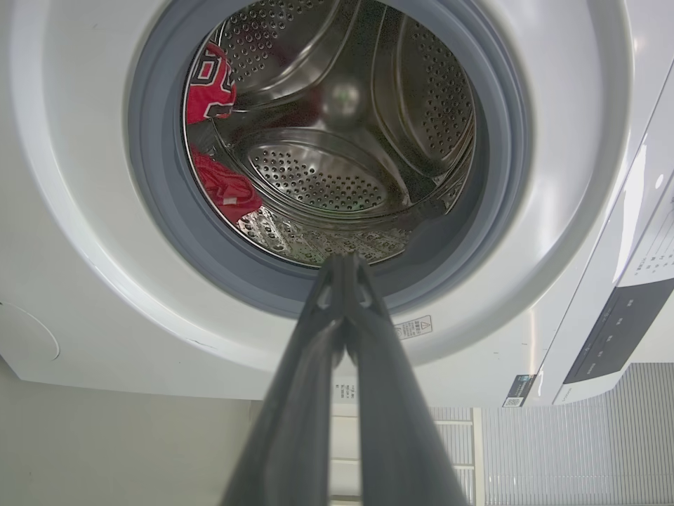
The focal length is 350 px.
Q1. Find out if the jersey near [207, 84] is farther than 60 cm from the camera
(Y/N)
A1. N

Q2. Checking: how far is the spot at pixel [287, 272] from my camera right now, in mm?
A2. 428 mm

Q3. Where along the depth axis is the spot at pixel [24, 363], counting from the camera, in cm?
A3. 47.3 cm

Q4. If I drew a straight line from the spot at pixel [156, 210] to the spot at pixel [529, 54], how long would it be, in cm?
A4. 34.3 cm

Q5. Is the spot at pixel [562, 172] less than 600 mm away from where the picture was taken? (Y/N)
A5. Y

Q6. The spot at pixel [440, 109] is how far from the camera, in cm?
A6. 59.3 cm

